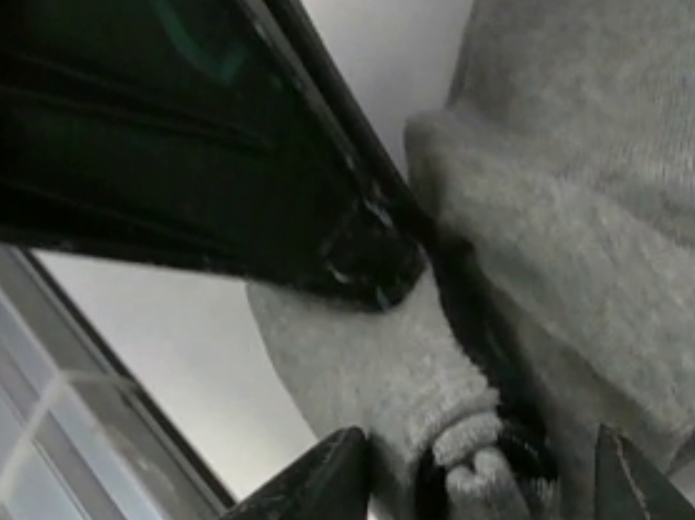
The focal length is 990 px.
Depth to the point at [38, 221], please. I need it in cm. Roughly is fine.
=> Approx. 17cm
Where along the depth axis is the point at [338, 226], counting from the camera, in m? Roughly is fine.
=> Approx. 0.17m
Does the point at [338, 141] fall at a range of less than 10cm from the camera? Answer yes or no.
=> No
